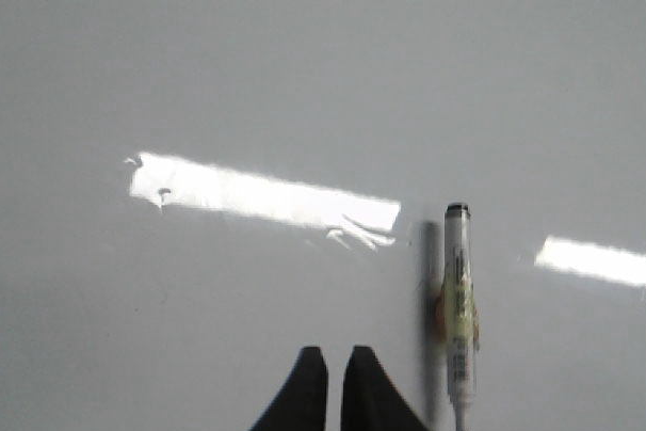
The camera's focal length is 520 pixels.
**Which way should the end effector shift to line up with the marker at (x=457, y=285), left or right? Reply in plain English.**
Horizontally, the marker at (x=457, y=285) is offset from the gripper to the right.

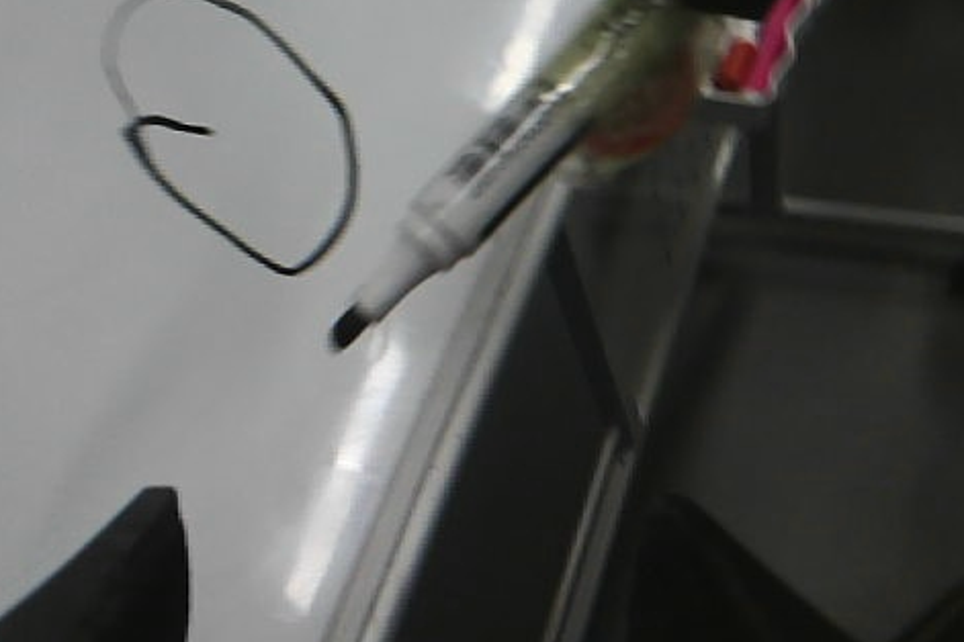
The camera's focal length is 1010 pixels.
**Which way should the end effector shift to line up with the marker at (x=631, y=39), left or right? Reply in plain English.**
Horizontally, the marker at (x=631, y=39) is offset from the gripper to the right.

